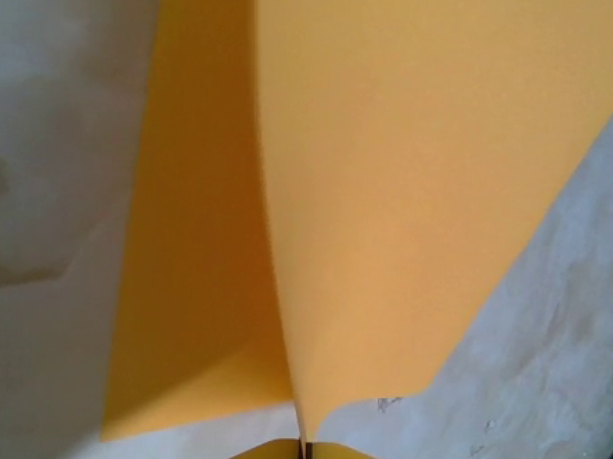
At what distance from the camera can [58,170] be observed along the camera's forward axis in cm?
8.0

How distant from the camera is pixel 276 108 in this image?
96 millimetres

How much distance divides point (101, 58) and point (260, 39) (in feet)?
0.083

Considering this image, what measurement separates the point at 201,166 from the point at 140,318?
0.094 feet

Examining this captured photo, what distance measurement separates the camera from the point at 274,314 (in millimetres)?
109

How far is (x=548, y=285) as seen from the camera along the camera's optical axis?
0.722 feet

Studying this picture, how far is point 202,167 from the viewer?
3.68 inches

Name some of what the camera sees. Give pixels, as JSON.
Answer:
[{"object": "paper", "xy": [421, 169]}]

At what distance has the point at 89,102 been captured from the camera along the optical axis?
0.267ft

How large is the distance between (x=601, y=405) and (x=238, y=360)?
30.2 centimetres

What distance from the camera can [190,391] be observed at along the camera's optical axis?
10.4 cm

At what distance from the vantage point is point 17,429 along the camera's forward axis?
0.084 metres

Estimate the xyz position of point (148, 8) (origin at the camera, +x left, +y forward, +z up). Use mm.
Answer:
(24, 85, 33)

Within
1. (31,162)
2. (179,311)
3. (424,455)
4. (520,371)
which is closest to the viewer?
(31,162)

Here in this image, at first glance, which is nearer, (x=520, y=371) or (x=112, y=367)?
(x=112, y=367)

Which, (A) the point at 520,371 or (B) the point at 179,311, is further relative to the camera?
(A) the point at 520,371

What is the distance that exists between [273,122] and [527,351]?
0.567 feet

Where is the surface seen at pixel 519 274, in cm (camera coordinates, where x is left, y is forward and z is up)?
(-7.8, 19.8, -1.7)
